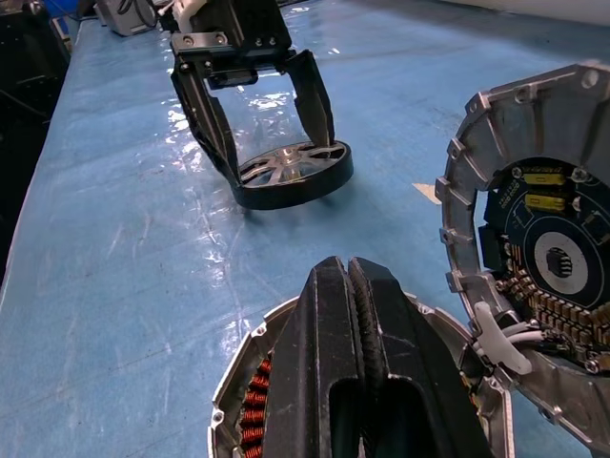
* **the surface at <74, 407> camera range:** 6.7in.
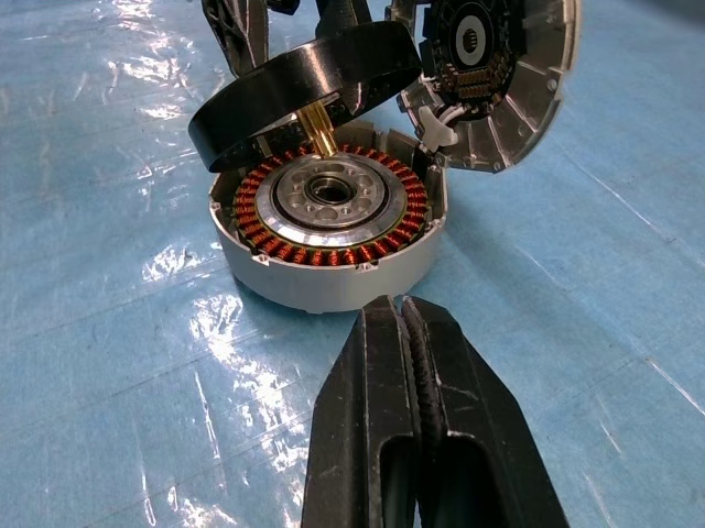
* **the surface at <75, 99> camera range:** 10.8in.
